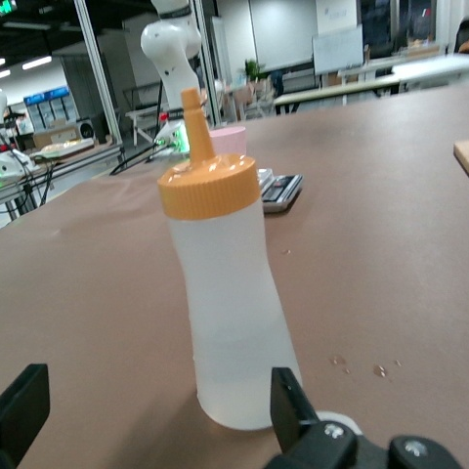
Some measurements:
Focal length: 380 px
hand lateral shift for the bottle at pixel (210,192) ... 0.022 meters right
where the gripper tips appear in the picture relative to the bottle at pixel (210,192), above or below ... below
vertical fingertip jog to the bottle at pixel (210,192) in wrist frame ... 0.078 meters up
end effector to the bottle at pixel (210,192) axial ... 0.023 meters
